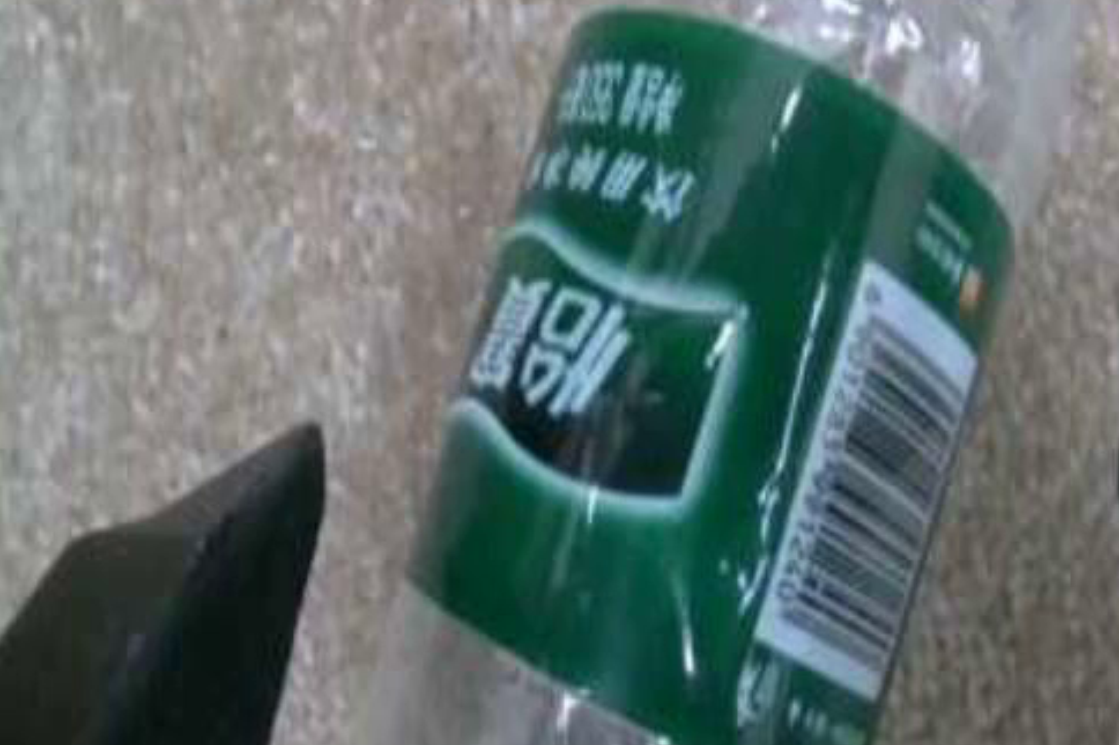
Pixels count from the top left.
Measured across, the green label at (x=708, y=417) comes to 2 in.
